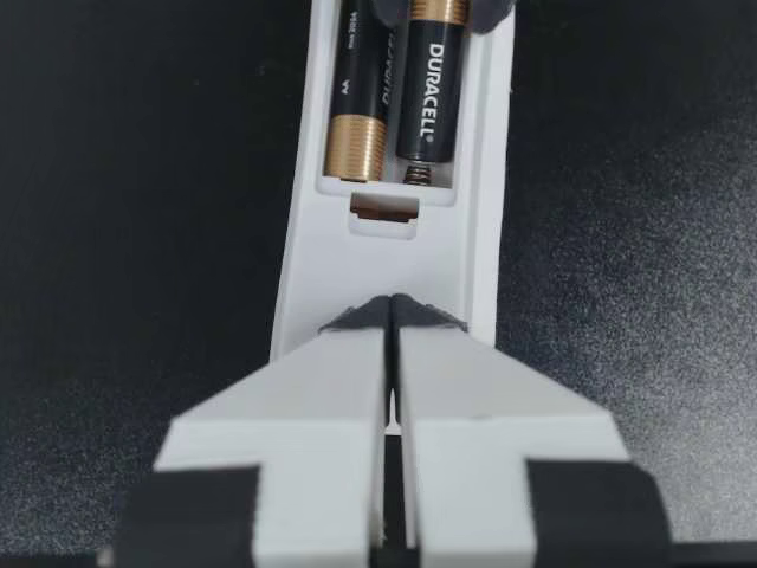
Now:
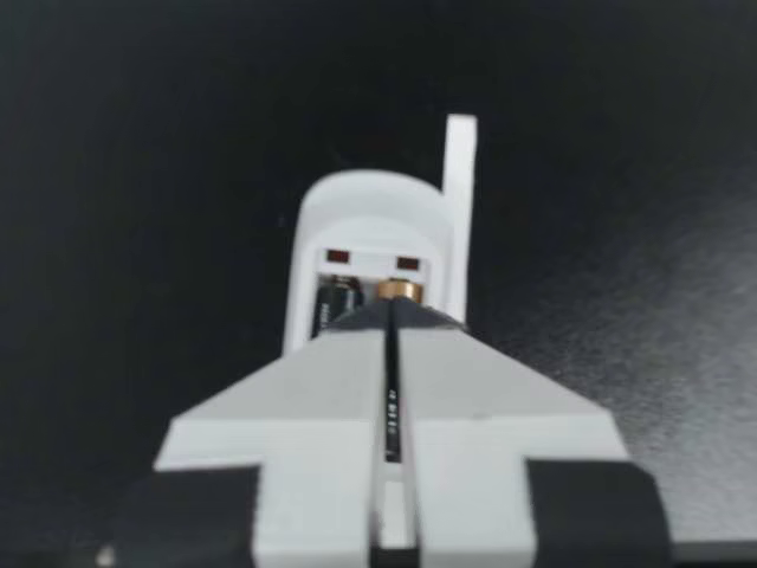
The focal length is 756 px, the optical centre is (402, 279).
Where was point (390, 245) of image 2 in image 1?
out of view
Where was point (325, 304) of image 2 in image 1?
[353, 13]
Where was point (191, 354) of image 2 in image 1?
[198, 90]
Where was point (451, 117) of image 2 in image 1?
out of view
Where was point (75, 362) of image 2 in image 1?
[65, 99]
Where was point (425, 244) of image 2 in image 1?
out of view
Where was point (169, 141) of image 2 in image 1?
out of view
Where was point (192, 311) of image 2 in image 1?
[198, 42]
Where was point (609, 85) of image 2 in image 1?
out of view
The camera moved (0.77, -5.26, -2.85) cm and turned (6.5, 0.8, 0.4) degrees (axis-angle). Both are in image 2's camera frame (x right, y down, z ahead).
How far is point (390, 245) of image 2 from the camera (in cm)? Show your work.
Match in image 1: out of view, so can't triangulate
Estimated depth ≈ 23.4 cm
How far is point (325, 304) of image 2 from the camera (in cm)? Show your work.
Match in image 1: (353, 13)
Lens distortion: small
With the camera's turn undone = (353, 13) rotated by (-6.5, -0.8, -0.4) degrees = (343, 106)
Disparity in y = 106 − 304 = -198 px
Pixels from centre = 106 − 279 = -173 px
Depth = (focal length × move down − pixels from centre × move ahead) ÷ disparity = (756 × (-5.26) − (-173) × (-2.85)) ÷ (-198) = (-3976.56 − 493.05) ÷ (-198) = -4469.61 ÷ (-198) = 22.6 cm
